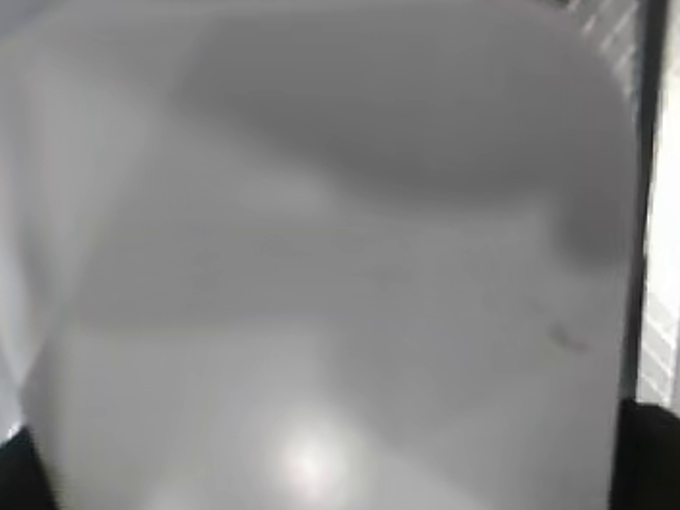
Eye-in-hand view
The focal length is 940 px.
<question>In this picture, how far from the camera is the spot at pixel column 538, row 374?</question>
<answer>Roughly 0.089 meters.</answer>
<question>Is the eraser at column 322, row 366 nearer the camera than the spot at pixel column 675, row 337, or is it the reverse?</question>
<answer>The eraser at column 322, row 366.</answer>
<question>How long would a straight line from the spot at pixel column 139, row 235 to the eraser at column 322, row 366 be?</question>
<answer>Roughly 0.021 meters.</answer>
